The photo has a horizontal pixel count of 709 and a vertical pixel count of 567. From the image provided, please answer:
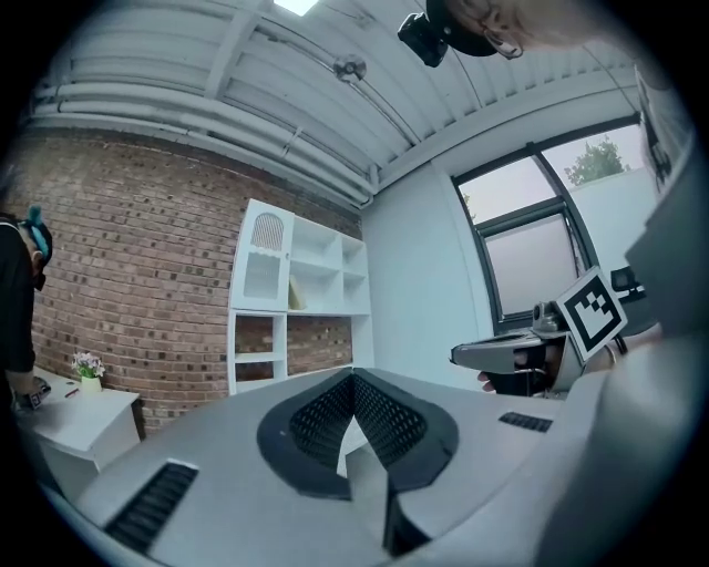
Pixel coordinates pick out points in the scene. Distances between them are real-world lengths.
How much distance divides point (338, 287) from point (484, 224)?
1.38 meters

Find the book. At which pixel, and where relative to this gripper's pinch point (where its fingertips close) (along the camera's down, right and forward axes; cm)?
(296, 296), offset (1.9, -36.2, 85.2)

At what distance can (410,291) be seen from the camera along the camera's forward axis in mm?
1418

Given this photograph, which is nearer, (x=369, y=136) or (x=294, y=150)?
(x=294, y=150)

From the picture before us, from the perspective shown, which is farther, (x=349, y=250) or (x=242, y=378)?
(x=349, y=250)

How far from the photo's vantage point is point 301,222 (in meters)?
1.09

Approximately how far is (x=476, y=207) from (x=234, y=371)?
2.15m

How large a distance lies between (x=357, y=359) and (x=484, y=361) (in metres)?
1.39

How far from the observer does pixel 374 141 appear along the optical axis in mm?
1378

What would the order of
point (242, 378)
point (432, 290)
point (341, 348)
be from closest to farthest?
point (242, 378)
point (432, 290)
point (341, 348)

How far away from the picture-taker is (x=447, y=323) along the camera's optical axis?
1.16 meters

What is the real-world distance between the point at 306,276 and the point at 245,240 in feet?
1.83

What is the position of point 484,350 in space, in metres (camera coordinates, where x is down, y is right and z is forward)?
(0.074, 0.143, 0.152)

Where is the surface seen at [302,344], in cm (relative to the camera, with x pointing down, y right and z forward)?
(46.9, -40.6, 121.2)

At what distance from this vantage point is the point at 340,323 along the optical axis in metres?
1.50

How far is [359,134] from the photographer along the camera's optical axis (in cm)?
130.0

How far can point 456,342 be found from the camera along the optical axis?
1.09 metres

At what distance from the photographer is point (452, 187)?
4.050 ft
